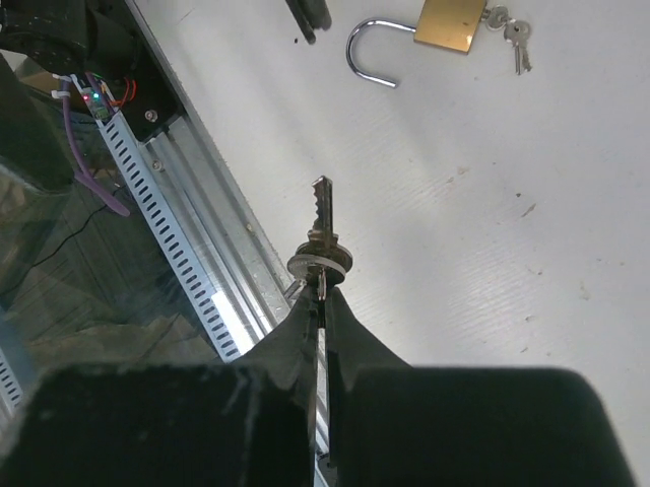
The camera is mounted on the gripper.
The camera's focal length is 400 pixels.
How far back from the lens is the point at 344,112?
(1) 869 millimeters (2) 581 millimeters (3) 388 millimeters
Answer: 3
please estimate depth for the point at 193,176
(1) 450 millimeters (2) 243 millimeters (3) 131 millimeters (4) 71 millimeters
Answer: 1
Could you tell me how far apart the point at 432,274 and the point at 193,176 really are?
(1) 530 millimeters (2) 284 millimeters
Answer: 2
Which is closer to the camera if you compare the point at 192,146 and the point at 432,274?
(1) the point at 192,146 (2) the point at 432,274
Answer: 2
